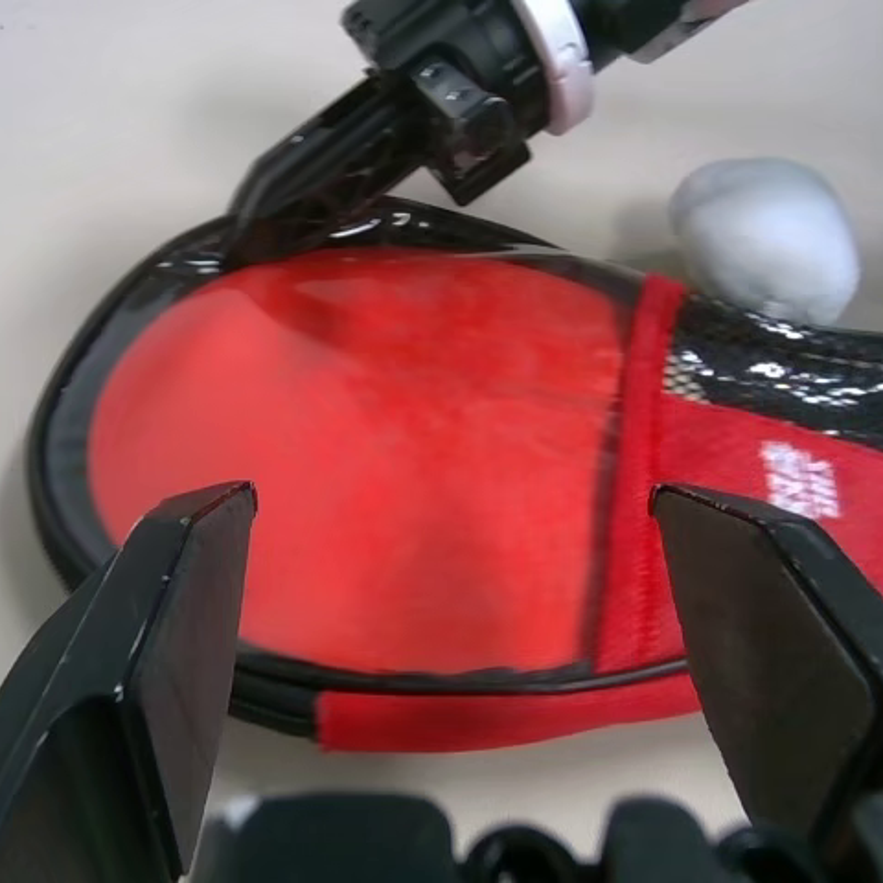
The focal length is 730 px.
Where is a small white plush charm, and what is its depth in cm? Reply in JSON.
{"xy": [760, 225], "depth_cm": 23.0}
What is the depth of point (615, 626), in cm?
16.1
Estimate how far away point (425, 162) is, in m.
0.226
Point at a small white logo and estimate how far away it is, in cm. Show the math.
Pixel: (802, 486)
Edges: (768, 480), (834, 480)
Size in the image = 834 − 768 = 66 px
True size ≈ 1.7 cm
Distance = focal length × true size ÷ size in the image = 730 × 1.7 ÷ 66 = 18.8 cm
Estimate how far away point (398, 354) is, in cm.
21.2
